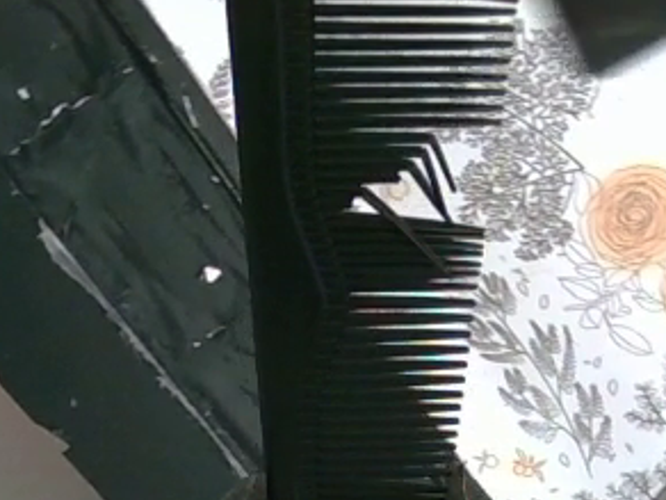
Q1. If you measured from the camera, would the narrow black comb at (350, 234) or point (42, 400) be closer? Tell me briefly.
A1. Looks like the narrow black comb at (350, 234).

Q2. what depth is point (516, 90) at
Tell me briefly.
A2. I'd say 324 millimetres.

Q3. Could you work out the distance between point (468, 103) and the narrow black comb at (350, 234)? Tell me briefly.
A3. 21 millimetres or so.

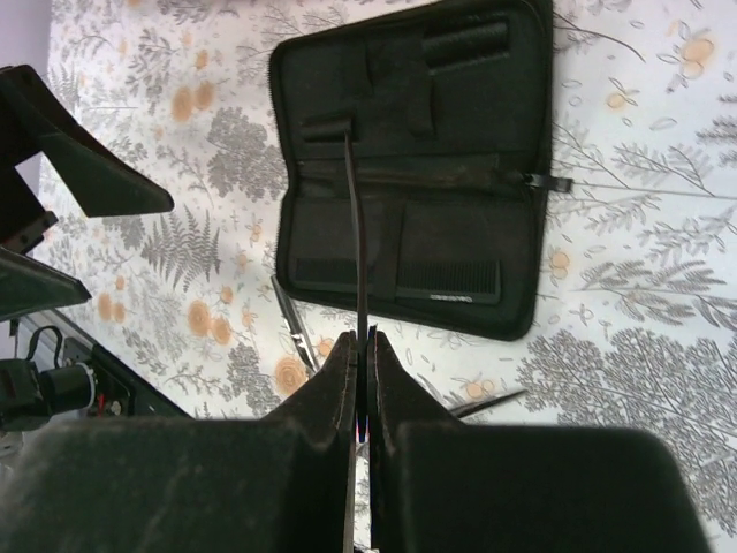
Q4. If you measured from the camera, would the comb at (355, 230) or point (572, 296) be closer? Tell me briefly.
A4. Looks like point (572, 296).

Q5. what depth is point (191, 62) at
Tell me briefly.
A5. I'd say 487 millimetres.

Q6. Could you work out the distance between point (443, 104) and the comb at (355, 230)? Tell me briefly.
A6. 112 millimetres or so.

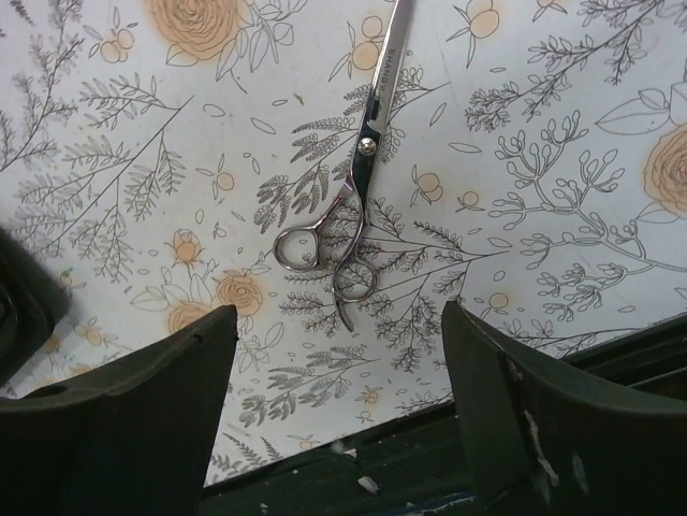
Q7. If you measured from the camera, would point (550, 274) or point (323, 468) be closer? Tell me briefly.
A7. Looks like point (550, 274).

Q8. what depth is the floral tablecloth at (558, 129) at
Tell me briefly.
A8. I'd say 172 millimetres.

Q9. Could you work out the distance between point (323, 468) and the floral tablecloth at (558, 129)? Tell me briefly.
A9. 250 millimetres or so.

